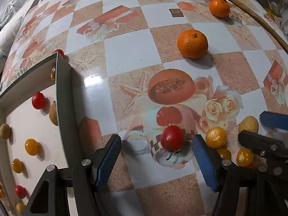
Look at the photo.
The red tomato at (172, 137) is approximately 2.2 centimeters in width.
